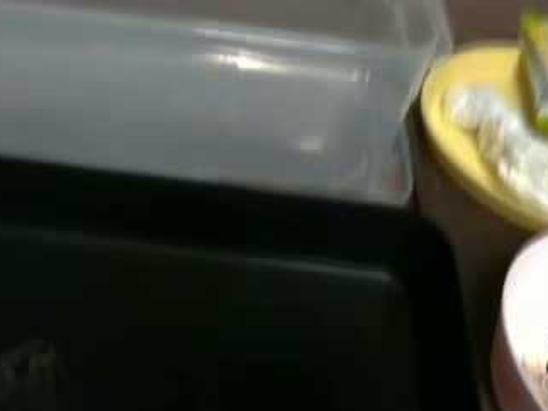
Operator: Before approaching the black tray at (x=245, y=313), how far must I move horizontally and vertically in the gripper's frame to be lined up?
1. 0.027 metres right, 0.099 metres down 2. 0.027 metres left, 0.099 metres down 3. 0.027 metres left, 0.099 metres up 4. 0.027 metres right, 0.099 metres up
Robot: 2. 0.027 metres left, 0.099 metres down
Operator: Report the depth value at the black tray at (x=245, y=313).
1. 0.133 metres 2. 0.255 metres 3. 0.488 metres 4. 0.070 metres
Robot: 2. 0.255 metres
